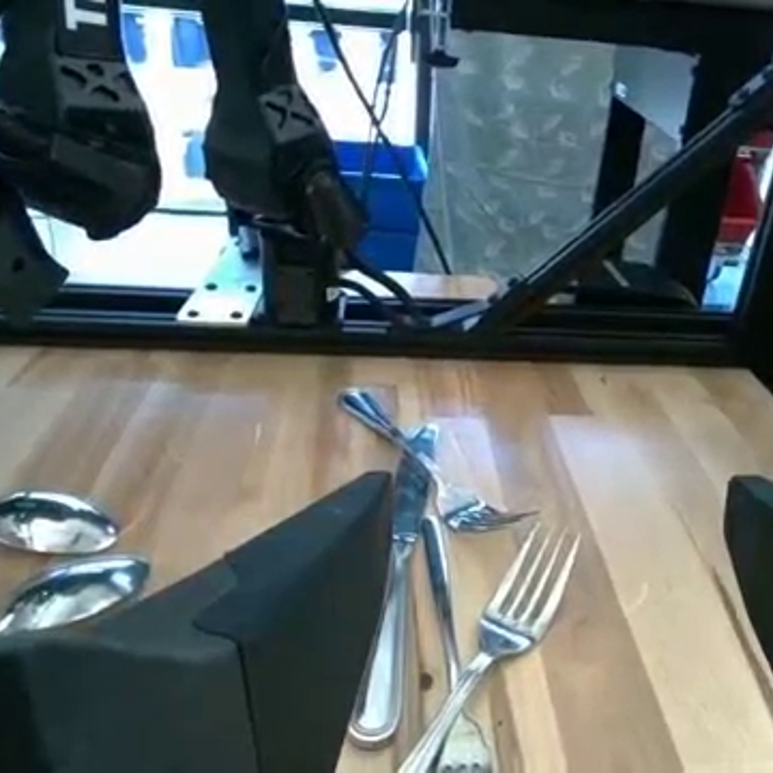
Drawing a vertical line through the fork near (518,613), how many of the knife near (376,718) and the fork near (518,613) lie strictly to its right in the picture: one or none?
None
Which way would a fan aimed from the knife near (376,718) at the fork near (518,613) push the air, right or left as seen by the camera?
Right
